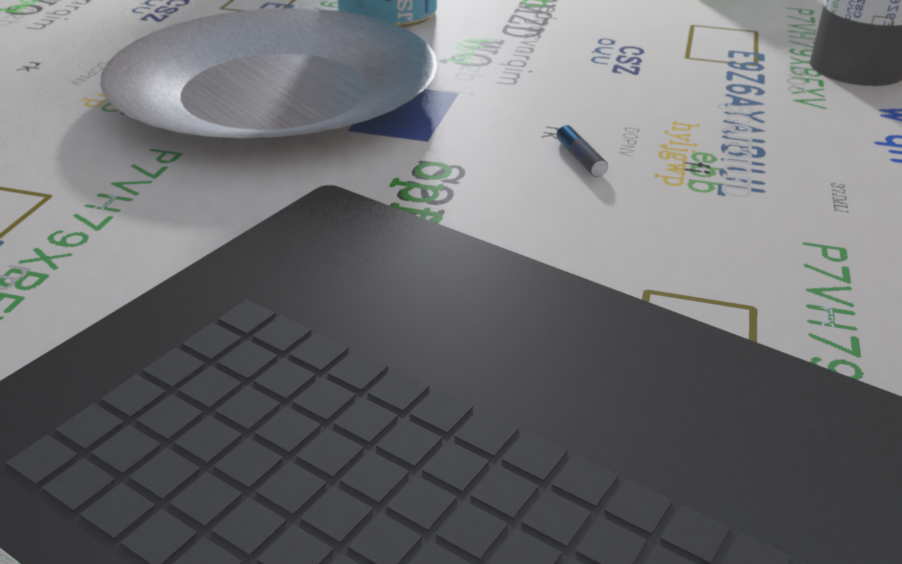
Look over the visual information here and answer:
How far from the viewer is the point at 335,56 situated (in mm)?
616

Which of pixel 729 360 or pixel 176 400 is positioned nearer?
pixel 176 400

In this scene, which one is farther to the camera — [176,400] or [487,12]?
[487,12]

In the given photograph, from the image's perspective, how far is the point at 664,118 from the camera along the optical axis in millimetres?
554

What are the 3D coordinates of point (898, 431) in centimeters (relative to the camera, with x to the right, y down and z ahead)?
(15.6, 5.2, 32.4)

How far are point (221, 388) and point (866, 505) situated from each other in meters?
0.221

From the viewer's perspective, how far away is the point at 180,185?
0.484m

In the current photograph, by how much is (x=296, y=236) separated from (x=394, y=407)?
0.123 meters

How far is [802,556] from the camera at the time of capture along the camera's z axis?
0.280m

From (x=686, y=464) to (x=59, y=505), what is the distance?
20.2 cm

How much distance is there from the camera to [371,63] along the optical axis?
1.967 ft

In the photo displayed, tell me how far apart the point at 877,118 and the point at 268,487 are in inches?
17.24

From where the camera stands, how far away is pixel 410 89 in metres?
0.542

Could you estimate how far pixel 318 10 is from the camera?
0.644 meters

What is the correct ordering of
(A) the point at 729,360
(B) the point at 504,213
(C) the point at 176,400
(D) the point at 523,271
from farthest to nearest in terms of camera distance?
1. (B) the point at 504,213
2. (D) the point at 523,271
3. (A) the point at 729,360
4. (C) the point at 176,400

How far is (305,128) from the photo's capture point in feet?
1.674

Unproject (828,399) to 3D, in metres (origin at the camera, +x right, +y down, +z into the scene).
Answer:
(0.136, 0.042, 0.337)

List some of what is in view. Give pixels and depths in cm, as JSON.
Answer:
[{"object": "battery", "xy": [582, 151], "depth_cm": 50.0}]
